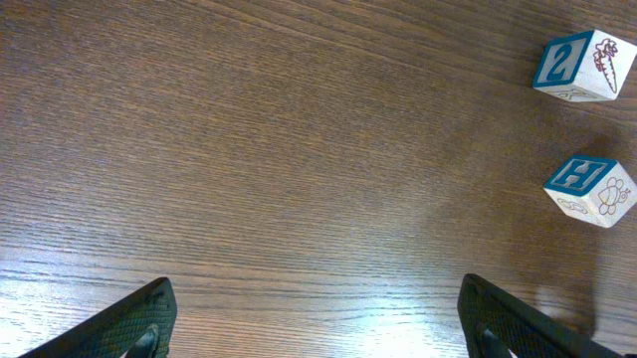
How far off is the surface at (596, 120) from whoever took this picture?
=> The surface at (596, 120) sits about 0.216 metres away.
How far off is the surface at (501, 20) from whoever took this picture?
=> The surface at (501, 20) sits about 0.193 metres away.
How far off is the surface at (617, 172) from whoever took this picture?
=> The surface at (617, 172) sits about 0.190 metres away.
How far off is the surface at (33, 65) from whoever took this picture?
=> The surface at (33, 65) sits about 0.161 metres away.
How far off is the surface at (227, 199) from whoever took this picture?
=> The surface at (227, 199) sits about 0.189 metres away.
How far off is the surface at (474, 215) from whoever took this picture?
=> The surface at (474, 215) sits about 0.216 metres away.
